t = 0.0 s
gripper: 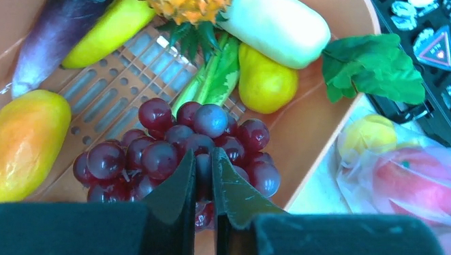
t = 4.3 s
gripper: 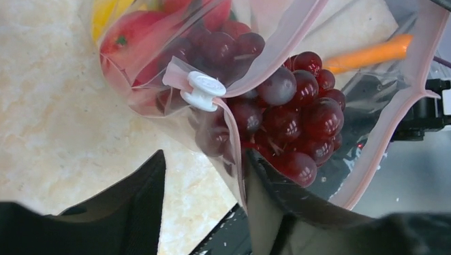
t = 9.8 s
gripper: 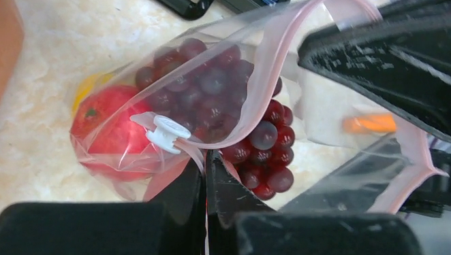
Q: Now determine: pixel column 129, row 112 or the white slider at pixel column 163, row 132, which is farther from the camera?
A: pixel column 129, row 112
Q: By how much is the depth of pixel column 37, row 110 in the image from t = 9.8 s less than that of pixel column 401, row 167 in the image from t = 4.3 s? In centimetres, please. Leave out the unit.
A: 26.2
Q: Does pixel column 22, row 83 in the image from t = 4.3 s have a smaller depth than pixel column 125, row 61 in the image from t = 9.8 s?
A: yes
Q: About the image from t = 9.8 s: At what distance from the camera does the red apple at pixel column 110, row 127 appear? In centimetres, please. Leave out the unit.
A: 18.9
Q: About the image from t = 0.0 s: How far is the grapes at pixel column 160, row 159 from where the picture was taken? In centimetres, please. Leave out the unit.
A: 14.6
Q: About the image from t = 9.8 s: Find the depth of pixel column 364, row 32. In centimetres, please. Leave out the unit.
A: 12.0
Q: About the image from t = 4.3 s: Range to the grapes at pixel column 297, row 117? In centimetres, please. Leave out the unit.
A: 16.2
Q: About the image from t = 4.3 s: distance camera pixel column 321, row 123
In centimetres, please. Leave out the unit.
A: 15.8
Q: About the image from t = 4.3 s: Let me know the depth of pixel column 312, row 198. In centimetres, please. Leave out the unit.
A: 8.7
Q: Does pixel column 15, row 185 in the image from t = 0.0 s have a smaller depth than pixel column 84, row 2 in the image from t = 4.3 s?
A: yes
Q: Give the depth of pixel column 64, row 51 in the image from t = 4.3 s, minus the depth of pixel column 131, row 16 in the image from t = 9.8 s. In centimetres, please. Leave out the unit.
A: -6.4
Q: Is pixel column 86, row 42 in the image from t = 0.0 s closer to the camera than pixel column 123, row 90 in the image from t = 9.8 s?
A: no
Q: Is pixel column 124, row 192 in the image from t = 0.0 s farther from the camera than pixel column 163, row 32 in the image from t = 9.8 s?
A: no
